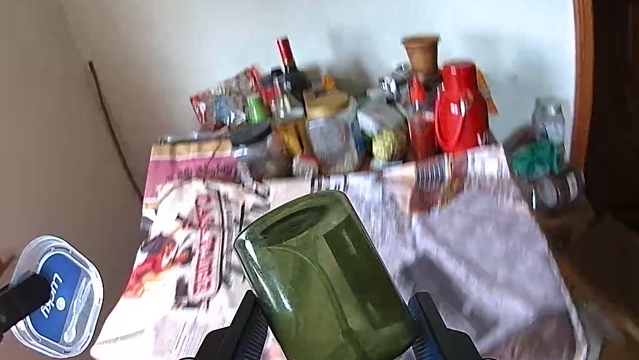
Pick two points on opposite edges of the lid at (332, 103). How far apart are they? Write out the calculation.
True span ≈ 8.4 cm
Edge pixels: (306, 108), (348, 101)
Span in the image = sqrt((348 - 306)^2 + (108 - 101)^2) = 43 px
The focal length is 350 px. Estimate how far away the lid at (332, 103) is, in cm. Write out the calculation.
Depth = focal length * true span / span in the image = 350 * 8.4 / 43 = 68.4 cm
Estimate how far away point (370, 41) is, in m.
0.837
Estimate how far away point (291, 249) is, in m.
0.100
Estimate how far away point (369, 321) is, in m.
0.093
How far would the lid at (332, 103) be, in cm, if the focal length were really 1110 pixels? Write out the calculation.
Depth = focal length * true span / span in the image = 1110 * 8.4 / 43 = 216.8 cm
